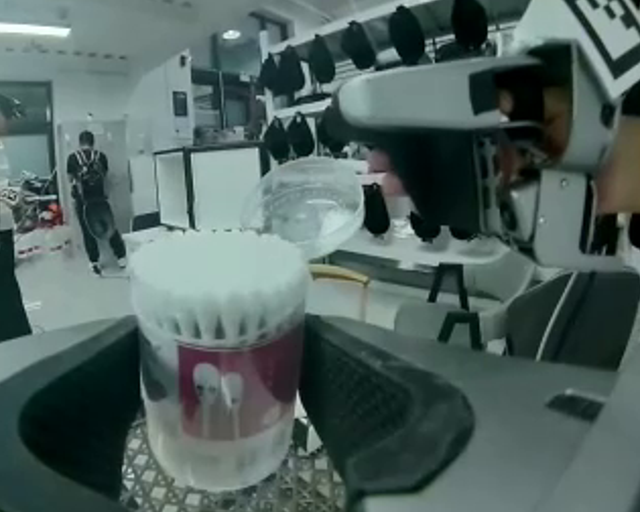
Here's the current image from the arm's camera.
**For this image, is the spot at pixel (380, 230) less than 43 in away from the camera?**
no

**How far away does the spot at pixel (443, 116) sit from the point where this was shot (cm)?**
approximately 13.8 cm

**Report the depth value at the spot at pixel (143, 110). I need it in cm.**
approximately 373.9 cm

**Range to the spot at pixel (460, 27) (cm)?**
approximately 111.4 cm

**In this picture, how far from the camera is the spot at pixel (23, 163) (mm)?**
approximately 2701 mm

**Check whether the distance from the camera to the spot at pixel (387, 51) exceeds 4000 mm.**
no

